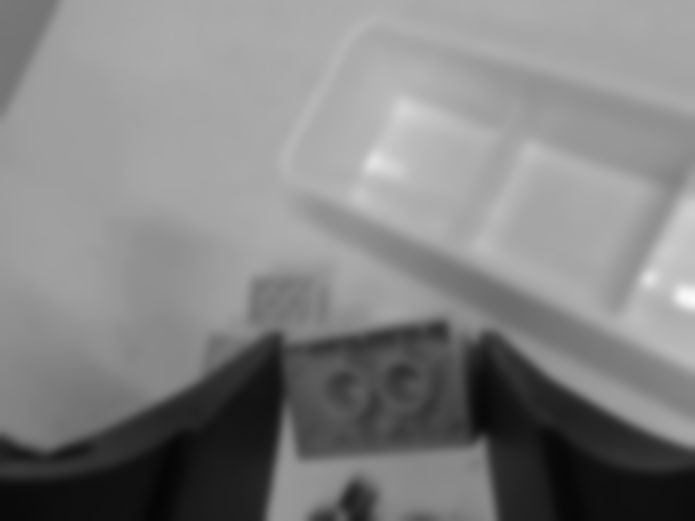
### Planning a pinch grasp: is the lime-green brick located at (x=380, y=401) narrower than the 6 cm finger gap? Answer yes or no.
yes

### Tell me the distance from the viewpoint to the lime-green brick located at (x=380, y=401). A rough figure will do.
approximately 13 cm

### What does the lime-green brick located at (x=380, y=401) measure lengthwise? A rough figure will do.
approximately 5 cm

